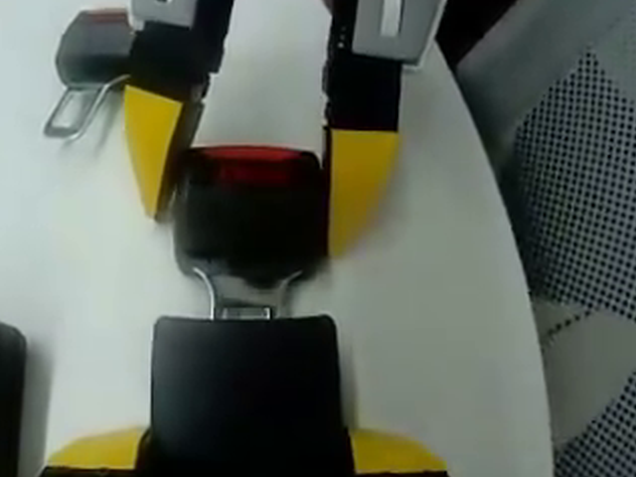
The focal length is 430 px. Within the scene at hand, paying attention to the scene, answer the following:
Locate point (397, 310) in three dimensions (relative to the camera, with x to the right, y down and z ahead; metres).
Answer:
(0.029, 0.026, 0.151)

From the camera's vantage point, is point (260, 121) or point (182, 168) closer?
point (182, 168)

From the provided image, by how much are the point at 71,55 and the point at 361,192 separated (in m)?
0.151

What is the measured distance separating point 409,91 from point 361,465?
0.582 feet

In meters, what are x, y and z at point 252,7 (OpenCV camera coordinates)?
(-0.035, -0.139, 0.229)

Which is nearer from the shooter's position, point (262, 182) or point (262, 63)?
point (262, 182)

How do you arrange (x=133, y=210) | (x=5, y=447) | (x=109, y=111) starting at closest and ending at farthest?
(x=5, y=447) → (x=133, y=210) → (x=109, y=111)

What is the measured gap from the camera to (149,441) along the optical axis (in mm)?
92

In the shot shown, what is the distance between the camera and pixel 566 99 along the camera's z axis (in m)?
0.180

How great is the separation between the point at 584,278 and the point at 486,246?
0.056m

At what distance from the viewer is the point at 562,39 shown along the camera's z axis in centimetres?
17.5

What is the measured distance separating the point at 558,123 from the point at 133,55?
7.55 inches

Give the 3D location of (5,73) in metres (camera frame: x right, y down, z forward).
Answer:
(-0.174, -0.095, 0.182)

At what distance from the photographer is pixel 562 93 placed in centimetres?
18.2

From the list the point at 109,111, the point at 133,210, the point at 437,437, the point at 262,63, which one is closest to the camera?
the point at 437,437

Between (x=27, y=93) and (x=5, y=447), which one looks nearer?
(x=5, y=447)

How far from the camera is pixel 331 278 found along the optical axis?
0.153m

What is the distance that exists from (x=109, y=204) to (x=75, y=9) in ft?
0.550

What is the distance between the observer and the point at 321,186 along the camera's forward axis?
14.0cm

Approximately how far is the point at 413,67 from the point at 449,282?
81 mm

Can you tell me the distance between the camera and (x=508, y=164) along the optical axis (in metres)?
0.215

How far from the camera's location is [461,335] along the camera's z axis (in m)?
0.150

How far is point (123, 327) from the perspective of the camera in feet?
0.434
